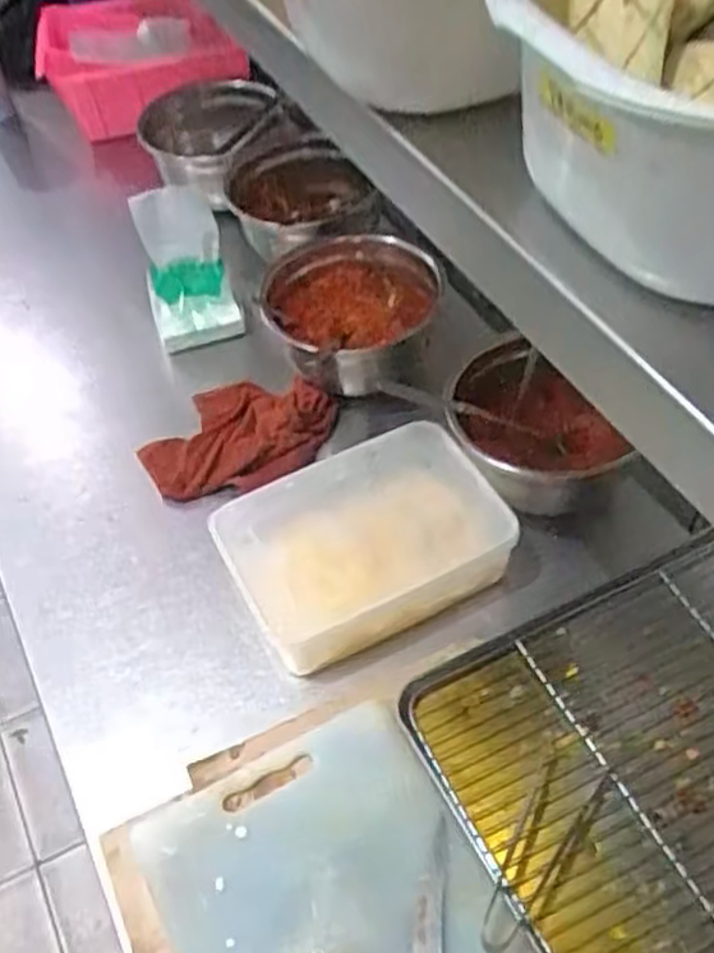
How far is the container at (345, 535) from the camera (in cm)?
76.7
